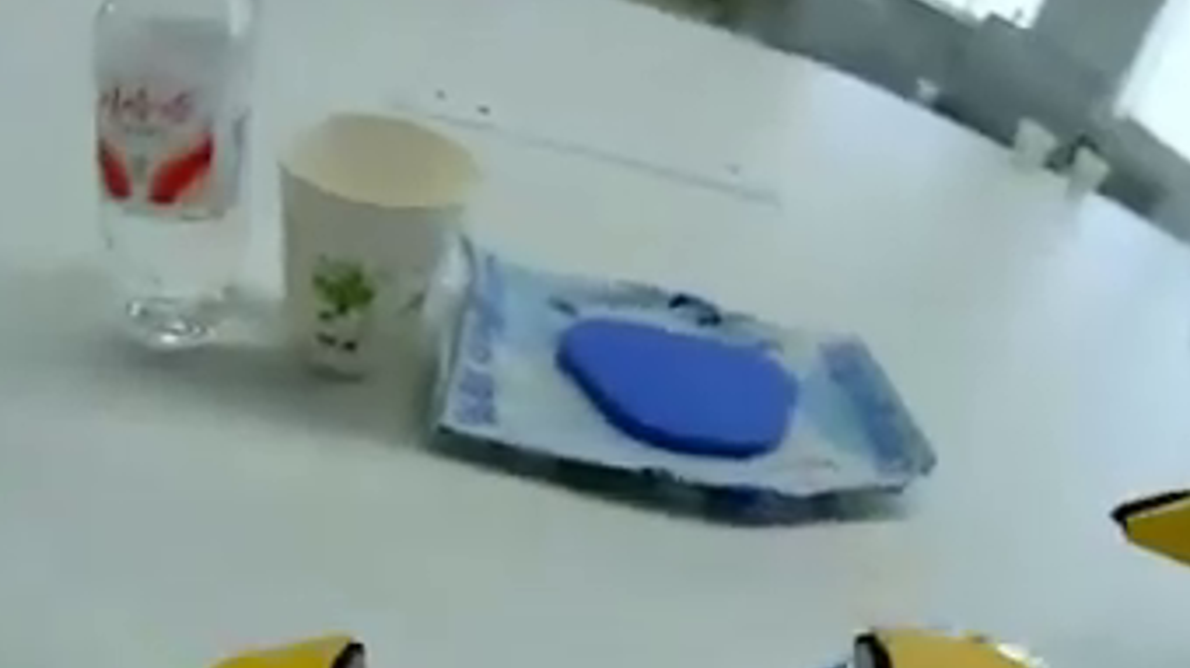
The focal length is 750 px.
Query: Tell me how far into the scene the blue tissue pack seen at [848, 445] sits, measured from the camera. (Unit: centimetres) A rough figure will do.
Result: about 31 centimetres
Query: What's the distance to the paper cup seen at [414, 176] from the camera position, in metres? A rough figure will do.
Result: about 0.26 metres
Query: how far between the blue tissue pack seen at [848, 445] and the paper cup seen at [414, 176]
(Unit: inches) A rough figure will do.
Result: about 8 inches
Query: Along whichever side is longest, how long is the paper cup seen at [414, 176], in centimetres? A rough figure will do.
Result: about 10 centimetres
